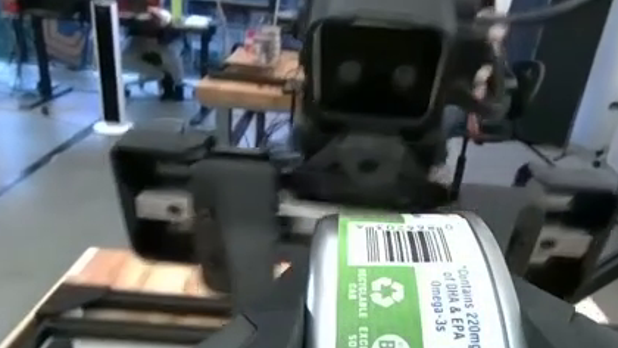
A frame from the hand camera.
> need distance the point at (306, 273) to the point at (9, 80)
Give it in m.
Taking depth into account, the point at (306, 273) and the point at (9, 80) are 4.58 m apart.
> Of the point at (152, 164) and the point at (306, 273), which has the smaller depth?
In the comparison between the point at (152, 164) and the point at (306, 273), the closer to the camera is the point at (306, 273).
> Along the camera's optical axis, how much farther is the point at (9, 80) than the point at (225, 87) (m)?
The difference in camera distance, the point at (9, 80) minus the point at (225, 87), is 2.31 m.
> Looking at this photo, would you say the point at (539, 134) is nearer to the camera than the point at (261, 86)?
No.
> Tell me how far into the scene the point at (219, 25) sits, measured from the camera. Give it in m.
The point at (219, 25) is at a depth of 3.78 m.
